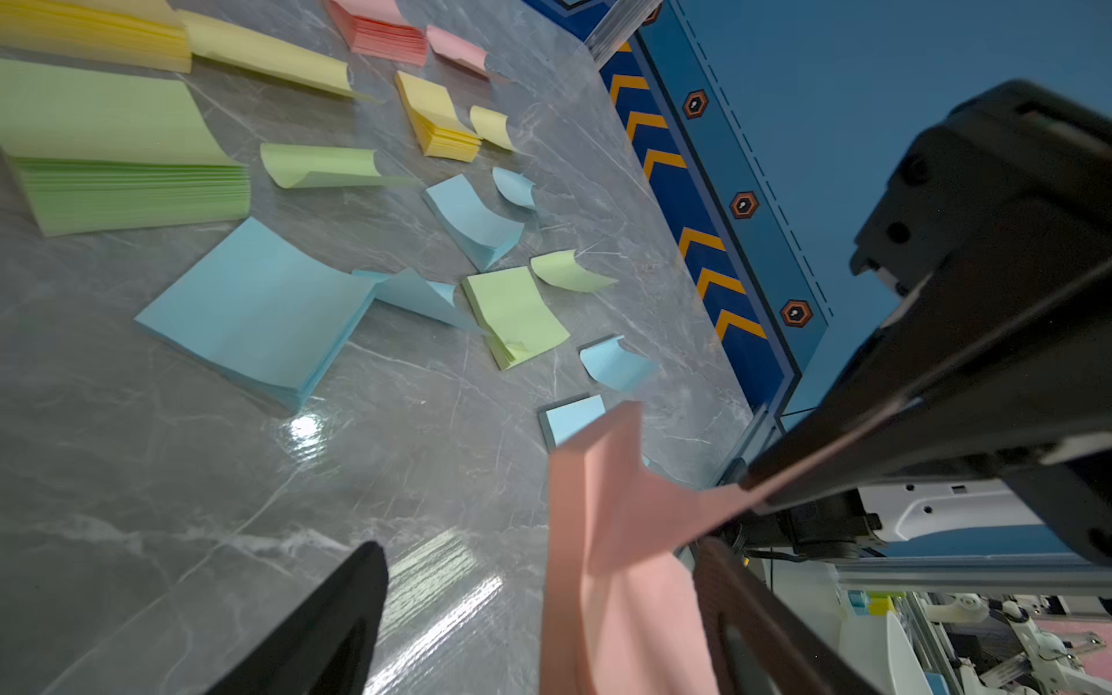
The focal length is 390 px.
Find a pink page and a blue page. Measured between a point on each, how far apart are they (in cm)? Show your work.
Pink page: at (461, 51), depth ~ 41.8 cm
Blue page: at (260, 310), depth ~ 20.8 cm
Difference in the image plane ~ 28.3 cm
Depth difference = 41.8 - 20.8 = 21.0 cm
Distance = sqrt(difference in the image plane**2 + depth difference**2) = sqrt(28.3**2 + 21.0**2) = 35.2 cm
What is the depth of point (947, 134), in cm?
9.5
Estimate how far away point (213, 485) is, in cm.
17.5
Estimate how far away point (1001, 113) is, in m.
0.094
